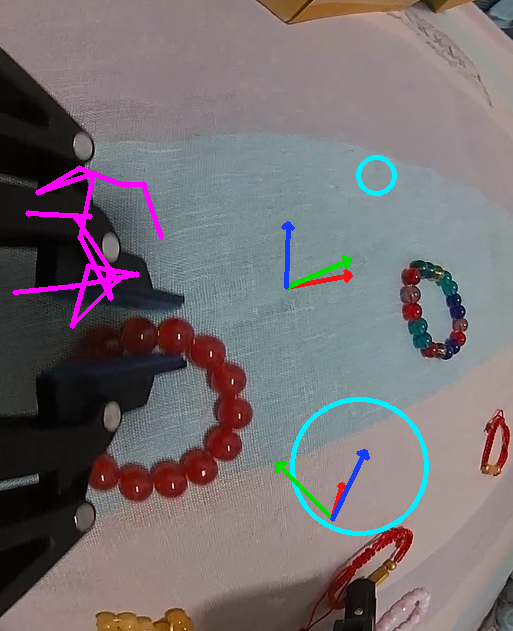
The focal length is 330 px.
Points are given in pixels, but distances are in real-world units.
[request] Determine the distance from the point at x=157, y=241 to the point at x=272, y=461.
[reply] 10.0 cm
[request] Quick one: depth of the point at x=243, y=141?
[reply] 13.0 cm
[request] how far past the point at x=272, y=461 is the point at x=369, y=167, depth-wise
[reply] 3.1 cm
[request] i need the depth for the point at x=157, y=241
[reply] 11.6 cm
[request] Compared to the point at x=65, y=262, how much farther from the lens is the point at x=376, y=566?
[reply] 9.3 cm
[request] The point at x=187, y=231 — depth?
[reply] 12.1 cm
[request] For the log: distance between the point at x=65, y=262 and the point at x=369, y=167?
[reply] 15.9 cm
